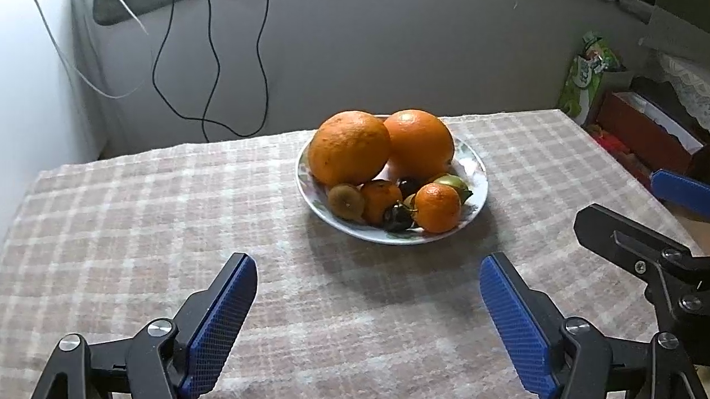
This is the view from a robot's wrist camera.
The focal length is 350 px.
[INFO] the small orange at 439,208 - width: 34 mm
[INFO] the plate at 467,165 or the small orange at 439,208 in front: the small orange
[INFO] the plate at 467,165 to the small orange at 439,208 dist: 108 mm
